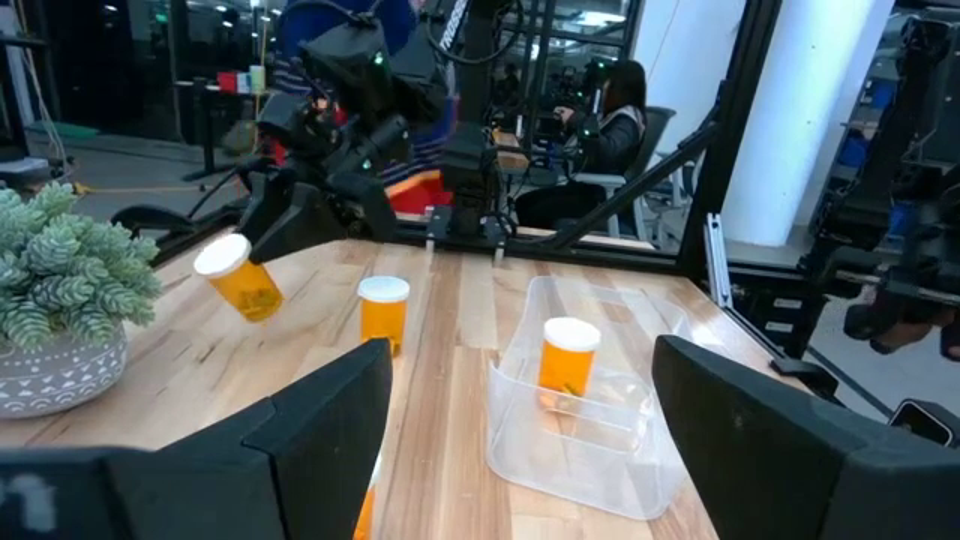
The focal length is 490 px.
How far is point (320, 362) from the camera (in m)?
0.443
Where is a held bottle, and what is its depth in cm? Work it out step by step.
Position in the image: (240, 281)
Opposite edges: (210, 245), (275, 309)
Size in pixels = √((275 - 210)² + (309 - 245)²) = 91 px
Real size ≈ 7.6 cm
Distance from the camera = focal length · real size / size in pixels = 490 · 7.6 / 91 = 40.9 cm
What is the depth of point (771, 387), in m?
0.077
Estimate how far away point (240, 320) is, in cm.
49.4
